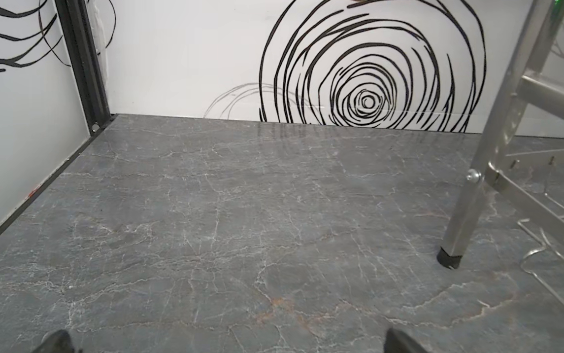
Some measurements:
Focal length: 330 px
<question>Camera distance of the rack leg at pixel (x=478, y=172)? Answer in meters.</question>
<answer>Depth: 0.261 meters.</answer>
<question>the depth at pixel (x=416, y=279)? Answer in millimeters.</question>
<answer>286 millimeters or so.</answer>
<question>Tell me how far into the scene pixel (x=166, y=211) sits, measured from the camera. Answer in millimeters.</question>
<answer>Its depth is about 321 millimeters.</answer>
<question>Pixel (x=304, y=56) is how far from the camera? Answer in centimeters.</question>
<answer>Estimated at 49.3 centimeters.</answer>
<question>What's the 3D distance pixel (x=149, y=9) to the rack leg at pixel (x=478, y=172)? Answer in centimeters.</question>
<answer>Looks like 45.3 centimeters.</answer>
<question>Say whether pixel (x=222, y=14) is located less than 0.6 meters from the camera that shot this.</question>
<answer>Yes</answer>
